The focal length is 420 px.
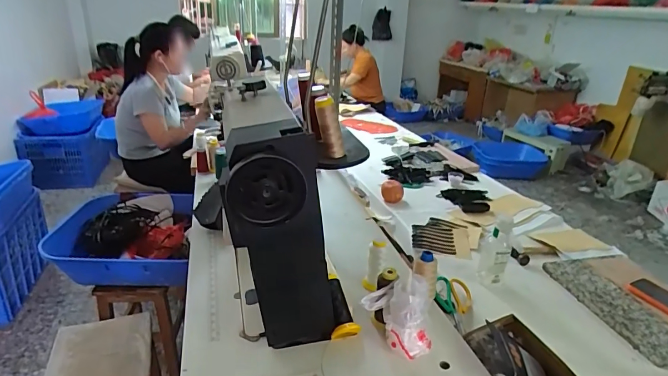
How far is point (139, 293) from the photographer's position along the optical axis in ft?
4.883

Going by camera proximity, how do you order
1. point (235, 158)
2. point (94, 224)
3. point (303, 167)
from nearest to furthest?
point (235, 158) → point (303, 167) → point (94, 224)

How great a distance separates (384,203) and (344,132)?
85.8cm

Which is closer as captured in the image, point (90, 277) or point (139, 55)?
point (90, 277)

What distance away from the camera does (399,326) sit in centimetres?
78.6

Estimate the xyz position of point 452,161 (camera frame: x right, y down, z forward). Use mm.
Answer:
(614, -140, 2175)

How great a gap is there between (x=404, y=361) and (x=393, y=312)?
9.4 cm

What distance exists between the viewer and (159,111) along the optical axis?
77.66 inches

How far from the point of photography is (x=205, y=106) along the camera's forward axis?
7.031 ft

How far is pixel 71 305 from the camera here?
210.7cm

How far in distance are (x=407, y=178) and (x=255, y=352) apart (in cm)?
123.8

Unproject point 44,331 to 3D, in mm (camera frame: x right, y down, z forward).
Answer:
(-1339, 665, 1937)

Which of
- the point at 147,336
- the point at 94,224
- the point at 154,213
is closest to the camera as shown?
the point at 147,336

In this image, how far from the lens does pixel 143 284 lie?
145.8 cm

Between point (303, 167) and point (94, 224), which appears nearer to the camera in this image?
point (303, 167)

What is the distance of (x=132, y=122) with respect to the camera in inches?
78.09

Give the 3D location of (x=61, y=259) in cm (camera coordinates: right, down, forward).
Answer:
(-88.2, 23.2, 135.7)

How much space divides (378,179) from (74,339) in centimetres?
135.0

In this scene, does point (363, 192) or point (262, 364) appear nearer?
point (262, 364)

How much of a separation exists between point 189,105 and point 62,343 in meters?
1.568

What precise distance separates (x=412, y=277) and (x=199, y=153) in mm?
1147

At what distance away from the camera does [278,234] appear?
65.0 centimetres

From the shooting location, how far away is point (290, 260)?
68.9 centimetres
